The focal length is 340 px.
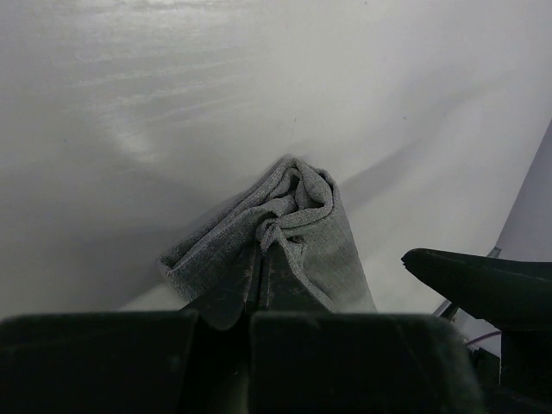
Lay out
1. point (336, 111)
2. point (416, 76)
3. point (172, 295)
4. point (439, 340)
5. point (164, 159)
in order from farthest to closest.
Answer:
point (416, 76) → point (336, 111) → point (172, 295) → point (164, 159) → point (439, 340)

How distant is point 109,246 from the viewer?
114 mm

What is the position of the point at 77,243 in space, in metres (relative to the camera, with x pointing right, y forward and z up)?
(-0.064, 0.106, -0.010)

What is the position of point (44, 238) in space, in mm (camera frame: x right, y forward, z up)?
(-69, 99, -8)

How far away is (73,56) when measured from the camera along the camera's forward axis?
0.281 feet

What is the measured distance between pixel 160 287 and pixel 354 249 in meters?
0.102

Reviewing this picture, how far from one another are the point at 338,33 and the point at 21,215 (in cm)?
13.6

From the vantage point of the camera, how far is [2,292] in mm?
97

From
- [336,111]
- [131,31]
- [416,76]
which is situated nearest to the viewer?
[131,31]

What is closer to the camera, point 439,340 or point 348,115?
point 439,340

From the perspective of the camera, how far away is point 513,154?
1.529 ft

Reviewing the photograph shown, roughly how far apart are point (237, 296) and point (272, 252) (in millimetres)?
43

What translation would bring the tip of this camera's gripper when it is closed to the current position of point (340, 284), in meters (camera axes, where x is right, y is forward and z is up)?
(0.041, 0.043, -0.025)

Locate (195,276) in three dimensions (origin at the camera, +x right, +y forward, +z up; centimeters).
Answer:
(-3.5, 14.1, -2.7)

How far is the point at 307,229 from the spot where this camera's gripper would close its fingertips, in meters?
0.021

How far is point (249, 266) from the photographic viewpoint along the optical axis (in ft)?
0.368

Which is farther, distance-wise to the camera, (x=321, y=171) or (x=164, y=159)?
(x=321, y=171)

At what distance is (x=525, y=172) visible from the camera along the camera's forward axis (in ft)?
1.927

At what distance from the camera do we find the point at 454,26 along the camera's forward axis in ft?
0.691

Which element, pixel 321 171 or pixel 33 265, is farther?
pixel 321 171

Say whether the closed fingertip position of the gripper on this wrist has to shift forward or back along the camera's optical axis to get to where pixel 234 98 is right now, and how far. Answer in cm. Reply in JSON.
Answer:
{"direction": "back", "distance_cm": 2.6}

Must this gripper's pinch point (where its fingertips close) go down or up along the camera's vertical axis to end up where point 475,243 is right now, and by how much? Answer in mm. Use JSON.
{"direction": "down", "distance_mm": 35}

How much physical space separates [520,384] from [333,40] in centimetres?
17.9

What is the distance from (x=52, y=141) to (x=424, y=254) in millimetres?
139

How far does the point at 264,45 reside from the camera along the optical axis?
0.403 ft

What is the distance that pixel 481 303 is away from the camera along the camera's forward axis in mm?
146

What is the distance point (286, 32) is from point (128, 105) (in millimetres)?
66
